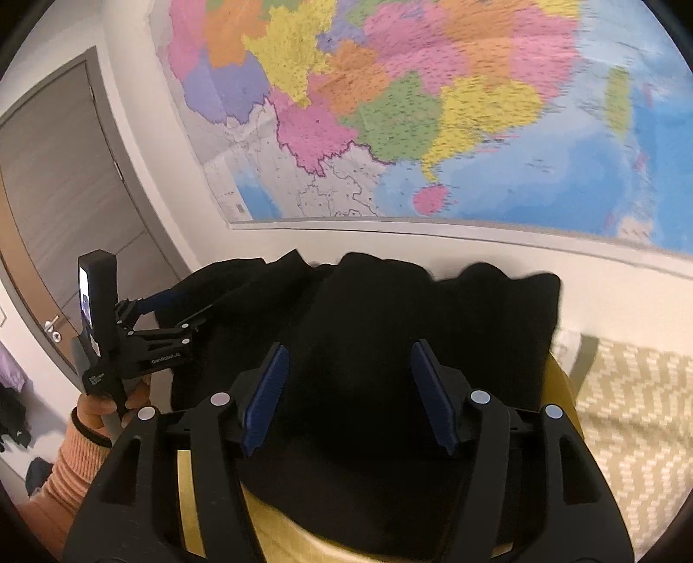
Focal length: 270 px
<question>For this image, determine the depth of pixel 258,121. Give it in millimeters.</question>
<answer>293 mm.</answer>
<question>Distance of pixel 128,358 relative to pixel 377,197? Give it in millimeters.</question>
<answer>286 mm.</answer>
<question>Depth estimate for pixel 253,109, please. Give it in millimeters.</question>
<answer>283 mm.</answer>
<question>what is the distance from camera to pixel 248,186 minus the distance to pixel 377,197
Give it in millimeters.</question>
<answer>146 mm.</answer>
